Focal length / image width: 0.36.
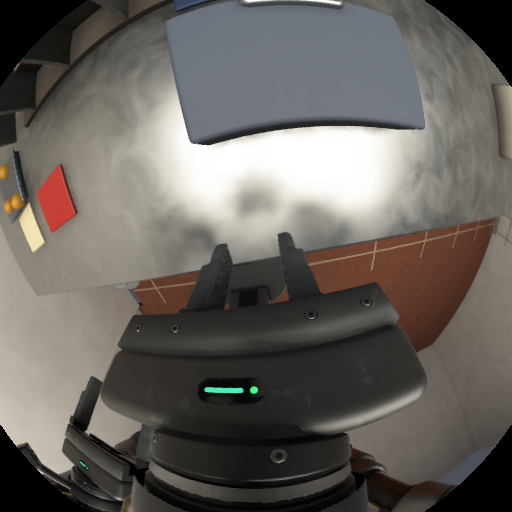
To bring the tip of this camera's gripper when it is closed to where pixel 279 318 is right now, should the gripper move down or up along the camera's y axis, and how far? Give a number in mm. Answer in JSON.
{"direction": "down", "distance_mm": 27}

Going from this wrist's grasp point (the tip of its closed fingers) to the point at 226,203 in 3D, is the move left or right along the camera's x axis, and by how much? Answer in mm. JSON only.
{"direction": "left", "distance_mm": 30}

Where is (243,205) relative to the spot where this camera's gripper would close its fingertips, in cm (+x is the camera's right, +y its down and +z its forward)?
(-1.2, -4.8, 4.1)

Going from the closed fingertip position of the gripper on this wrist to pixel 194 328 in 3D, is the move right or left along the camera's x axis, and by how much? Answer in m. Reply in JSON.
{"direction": "left", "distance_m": 0.021}

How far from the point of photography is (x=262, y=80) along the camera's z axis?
0.089m

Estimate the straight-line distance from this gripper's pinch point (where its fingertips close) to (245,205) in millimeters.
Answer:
64

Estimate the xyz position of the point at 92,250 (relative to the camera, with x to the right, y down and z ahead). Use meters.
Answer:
(-0.272, -0.009, 0.222)

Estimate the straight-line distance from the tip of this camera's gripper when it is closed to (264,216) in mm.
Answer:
61

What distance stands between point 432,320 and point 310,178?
136.12 inches

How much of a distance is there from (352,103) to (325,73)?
0.031 meters

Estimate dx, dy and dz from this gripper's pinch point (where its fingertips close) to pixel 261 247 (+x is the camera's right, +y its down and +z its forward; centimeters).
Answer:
(0.8, -0.4, 6.8)

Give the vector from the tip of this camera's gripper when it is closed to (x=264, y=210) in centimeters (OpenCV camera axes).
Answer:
(1.1, -4.3, 4.4)

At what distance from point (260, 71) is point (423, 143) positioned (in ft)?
0.725

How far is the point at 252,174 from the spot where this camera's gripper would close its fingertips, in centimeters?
8.0

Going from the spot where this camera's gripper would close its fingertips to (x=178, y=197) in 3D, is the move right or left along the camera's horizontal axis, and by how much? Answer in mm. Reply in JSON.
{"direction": "left", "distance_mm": 85}

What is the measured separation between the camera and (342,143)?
15.4 centimetres

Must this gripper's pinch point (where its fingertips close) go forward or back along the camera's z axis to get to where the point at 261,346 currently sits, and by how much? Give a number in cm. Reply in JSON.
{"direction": "back", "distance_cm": 10.1}

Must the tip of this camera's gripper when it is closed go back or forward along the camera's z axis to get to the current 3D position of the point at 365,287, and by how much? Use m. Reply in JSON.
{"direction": "back", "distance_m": 0.092}

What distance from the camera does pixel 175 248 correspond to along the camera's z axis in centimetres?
22.2

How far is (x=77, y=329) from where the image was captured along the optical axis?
77.8 centimetres
